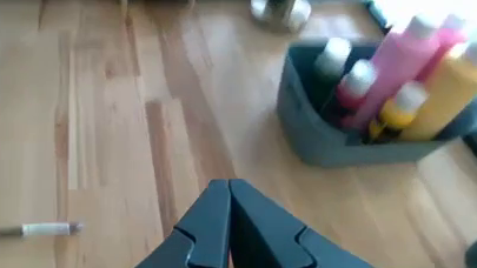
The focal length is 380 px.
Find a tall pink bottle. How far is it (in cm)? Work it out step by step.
Position in the image: (408, 48)
Endpoints: (353, 117), (431, 18)
Size in pixels = √((431 - 353)² + (117 - 18)²) = 126 px
Real size ≈ 12.7 cm
Distance = focal length × real size / size in pixels = 380 × 12.7 / 126 = 38.3 cm
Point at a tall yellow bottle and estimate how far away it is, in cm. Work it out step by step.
Position in the image: (465, 72)
Endpoints: (435, 69), (468, 104)
Size in pixels = √((468 - 435)² + (104 - 69)²) = 48 px
Real size ≈ 5.0 cm
Distance = focal length × real size / size in pixels = 380 × 5.0 / 48 = 39.6 cm
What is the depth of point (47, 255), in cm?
33.7
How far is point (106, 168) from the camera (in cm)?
40.0
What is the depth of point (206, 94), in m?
0.489
